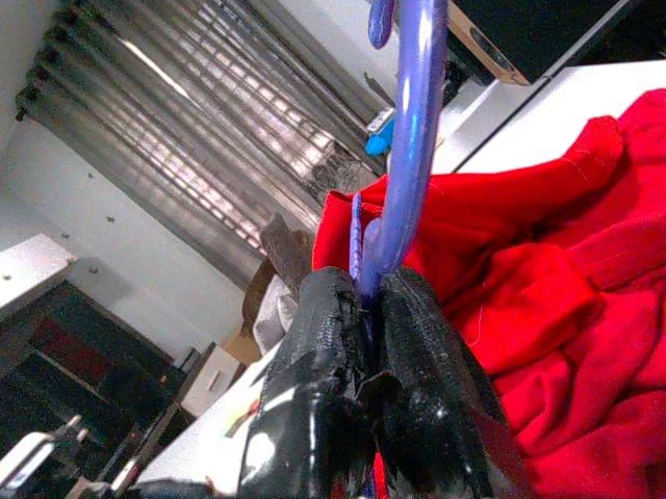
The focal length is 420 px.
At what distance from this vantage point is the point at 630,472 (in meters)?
0.174

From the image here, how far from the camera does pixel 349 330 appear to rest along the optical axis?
0.069 metres

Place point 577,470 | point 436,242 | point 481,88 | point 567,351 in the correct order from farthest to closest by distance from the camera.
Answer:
point 481,88 → point 436,242 → point 567,351 → point 577,470

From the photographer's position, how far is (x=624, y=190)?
0.303 meters

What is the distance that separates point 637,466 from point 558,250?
133 mm

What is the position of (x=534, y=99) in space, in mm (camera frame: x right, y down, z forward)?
(341, -253, 703)

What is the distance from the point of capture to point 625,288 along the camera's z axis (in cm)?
24.1

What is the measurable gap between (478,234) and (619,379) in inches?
4.95

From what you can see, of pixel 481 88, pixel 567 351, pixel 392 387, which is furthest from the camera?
pixel 481 88

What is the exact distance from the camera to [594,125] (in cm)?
36.3

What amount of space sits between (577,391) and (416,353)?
19.3cm

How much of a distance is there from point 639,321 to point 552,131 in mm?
392

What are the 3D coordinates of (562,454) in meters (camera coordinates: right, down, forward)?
(0.106, 0.095, 0.193)

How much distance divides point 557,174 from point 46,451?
40.9 centimetres

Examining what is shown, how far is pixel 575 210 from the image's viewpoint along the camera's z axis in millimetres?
317

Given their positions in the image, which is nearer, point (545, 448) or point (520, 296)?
point (545, 448)

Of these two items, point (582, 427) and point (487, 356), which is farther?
point (487, 356)

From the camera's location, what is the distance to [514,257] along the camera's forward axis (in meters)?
0.285

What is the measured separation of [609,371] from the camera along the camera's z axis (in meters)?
0.209

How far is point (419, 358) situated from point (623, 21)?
0.874 m

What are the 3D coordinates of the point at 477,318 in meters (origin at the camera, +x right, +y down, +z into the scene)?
(0.097, 0.047, 0.282)

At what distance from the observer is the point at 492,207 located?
0.973ft

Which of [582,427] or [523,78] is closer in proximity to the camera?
[582,427]
